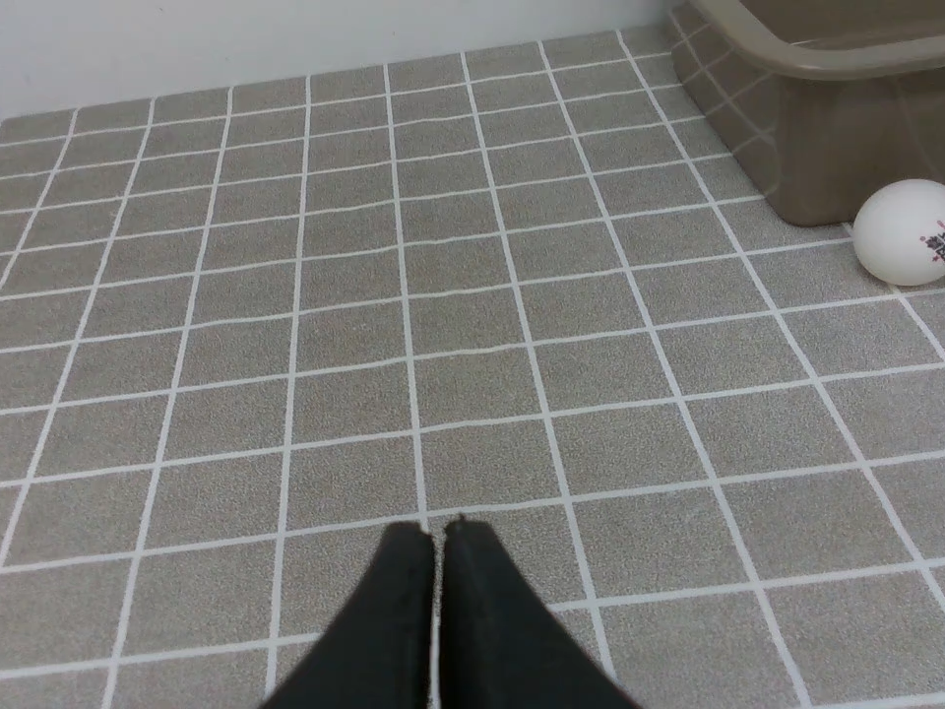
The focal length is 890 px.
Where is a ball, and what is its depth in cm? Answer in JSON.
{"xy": [914, 225], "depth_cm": 34.0}
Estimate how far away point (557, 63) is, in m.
0.54
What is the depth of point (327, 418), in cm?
32.6
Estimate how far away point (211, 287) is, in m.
0.39
